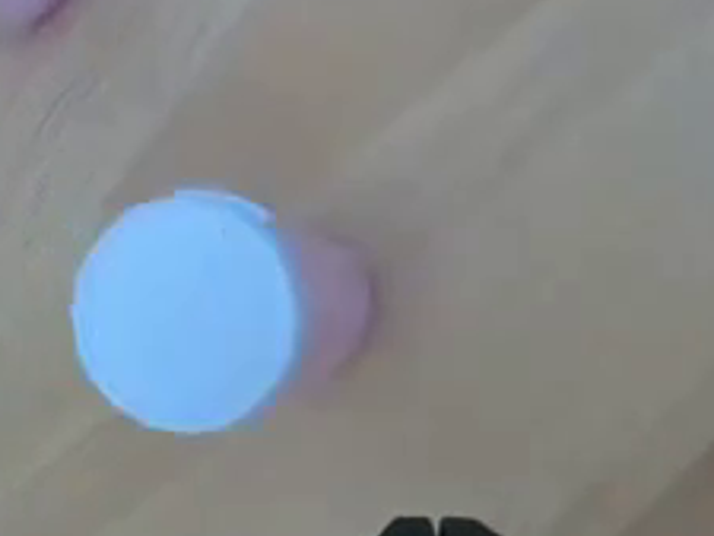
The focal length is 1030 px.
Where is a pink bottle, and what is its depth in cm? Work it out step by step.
Pixel: (217, 293)
Edge pixels: (163, 430), (265, 211)
Apparent size = √((265 - 163)² + (430 - 211)²) = 242 px
Physical size ≈ 2.7 cm
Distance from the camera = focal length × physical size / apparent size = 1030 × 2.7 / 242 = 11.5 cm
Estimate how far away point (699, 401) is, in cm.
16.4
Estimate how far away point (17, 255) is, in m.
0.18
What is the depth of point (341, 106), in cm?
16.9
